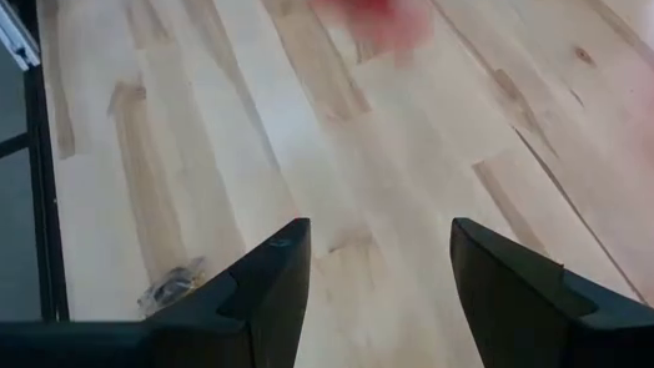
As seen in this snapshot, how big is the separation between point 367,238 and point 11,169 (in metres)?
0.334

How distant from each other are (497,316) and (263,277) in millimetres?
47

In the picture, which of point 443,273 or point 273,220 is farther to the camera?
point 273,220

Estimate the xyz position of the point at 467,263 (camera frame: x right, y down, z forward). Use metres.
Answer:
(0.033, 0.019, 0.093)

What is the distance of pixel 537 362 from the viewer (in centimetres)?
6.7

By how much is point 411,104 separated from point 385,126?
2.9 centimetres

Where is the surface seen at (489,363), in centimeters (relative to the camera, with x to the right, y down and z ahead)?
(3.5, 3.8, 8.5)

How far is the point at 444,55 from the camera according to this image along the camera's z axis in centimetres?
33.8

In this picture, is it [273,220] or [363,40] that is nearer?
[273,220]

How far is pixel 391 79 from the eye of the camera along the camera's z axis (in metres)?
0.340

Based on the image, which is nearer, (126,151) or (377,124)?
(377,124)

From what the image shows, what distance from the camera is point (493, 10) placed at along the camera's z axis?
346 mm

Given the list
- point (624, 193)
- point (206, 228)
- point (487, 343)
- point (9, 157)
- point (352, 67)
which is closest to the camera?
point (487, 343)

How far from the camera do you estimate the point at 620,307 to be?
6.0cm

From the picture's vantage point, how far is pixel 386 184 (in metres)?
0.305

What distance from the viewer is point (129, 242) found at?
33.1cm

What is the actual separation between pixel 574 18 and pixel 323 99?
22.4 centimetres

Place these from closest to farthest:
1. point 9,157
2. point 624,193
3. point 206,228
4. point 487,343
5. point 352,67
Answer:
point 487,343 → point 624,193 → point 206,228 → point 352,67 → point 9,157

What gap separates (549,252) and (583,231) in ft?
0.091

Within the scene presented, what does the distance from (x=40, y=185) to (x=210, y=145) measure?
0.522ft

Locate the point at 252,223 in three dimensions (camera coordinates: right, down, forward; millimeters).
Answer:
(-56, 30, 315)

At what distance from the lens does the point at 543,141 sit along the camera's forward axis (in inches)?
11.46

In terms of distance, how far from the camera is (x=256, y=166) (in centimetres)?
33.4
